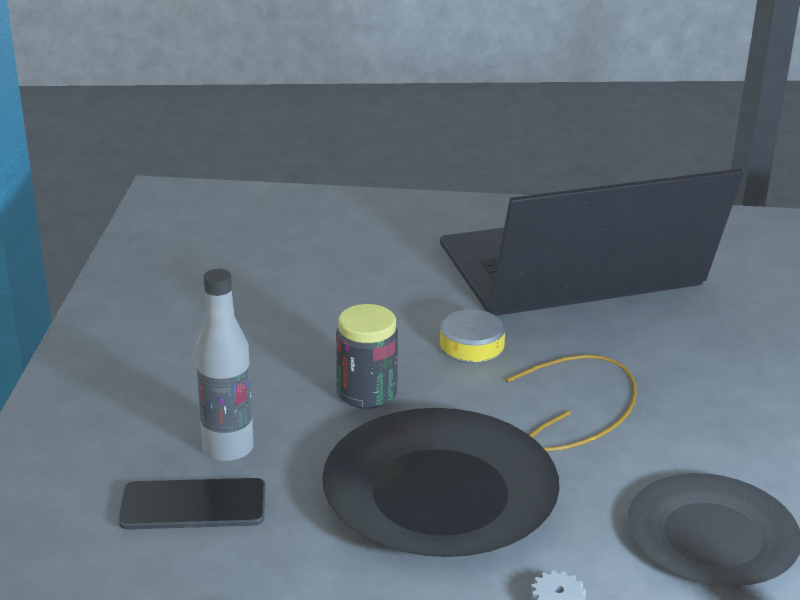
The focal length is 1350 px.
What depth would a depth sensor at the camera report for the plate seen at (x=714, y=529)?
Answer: About 1.47 m.
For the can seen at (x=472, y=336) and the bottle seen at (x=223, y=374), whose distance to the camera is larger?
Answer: Farther: the can
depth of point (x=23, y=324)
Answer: The camera is 2.41 m from point (x=23, y=324).
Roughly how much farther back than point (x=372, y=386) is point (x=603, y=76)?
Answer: 3.34 m.
